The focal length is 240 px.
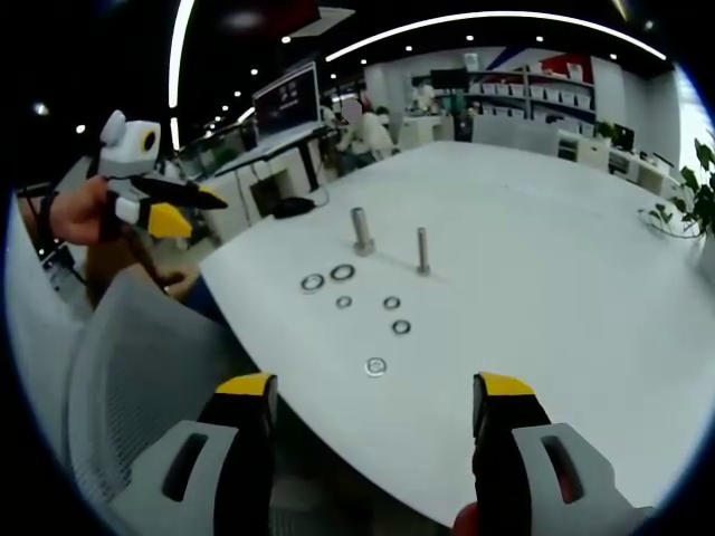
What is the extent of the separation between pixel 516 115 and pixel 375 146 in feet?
11.087

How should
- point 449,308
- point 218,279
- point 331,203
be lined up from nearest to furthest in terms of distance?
point 449,308
point 218,279
point 331,203

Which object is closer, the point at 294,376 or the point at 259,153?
the point at 294,376

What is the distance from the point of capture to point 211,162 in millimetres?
3615

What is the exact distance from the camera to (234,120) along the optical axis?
3.554m

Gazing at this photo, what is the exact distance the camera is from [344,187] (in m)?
0.646

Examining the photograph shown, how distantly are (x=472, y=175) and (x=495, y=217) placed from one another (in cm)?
25.5

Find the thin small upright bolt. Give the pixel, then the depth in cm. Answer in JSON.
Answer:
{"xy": [422, 250], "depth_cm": 27.5}

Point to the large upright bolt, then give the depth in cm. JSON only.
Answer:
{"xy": [360, 231], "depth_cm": 33.2}

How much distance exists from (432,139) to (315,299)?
11.954 ft

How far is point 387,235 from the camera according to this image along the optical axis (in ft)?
1.257

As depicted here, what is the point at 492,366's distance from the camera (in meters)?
0.177

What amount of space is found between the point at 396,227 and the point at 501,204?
8.83 inches

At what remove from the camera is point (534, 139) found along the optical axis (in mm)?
726

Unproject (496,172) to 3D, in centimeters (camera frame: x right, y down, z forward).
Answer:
(37.7, -29.0, 56.6)

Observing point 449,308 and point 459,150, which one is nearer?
point 449,308

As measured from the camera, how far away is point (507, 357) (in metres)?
0.178

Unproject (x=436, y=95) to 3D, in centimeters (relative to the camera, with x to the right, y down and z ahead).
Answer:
(117.8, -298.4, 303.1)

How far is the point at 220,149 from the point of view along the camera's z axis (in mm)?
3618
